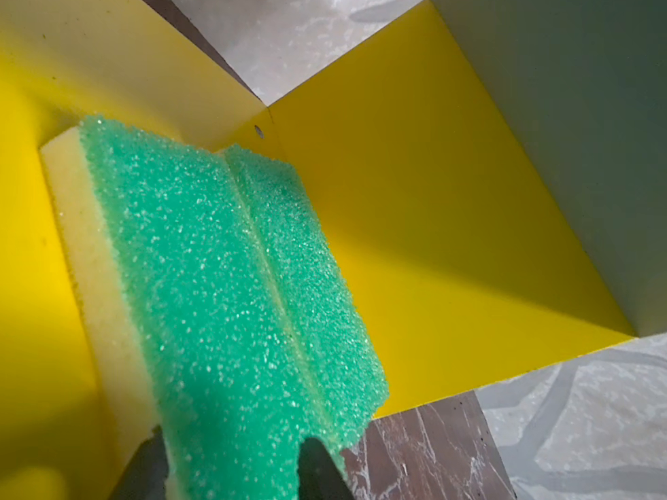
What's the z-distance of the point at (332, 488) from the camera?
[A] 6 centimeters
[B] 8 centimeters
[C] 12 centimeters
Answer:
B
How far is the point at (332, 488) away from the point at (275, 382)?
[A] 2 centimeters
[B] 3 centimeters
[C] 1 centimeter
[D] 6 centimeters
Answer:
D
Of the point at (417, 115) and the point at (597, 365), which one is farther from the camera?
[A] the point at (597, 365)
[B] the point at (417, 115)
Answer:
A
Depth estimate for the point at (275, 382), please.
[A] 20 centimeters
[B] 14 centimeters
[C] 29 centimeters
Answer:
B
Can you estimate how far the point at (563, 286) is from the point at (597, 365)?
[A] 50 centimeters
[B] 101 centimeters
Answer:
A
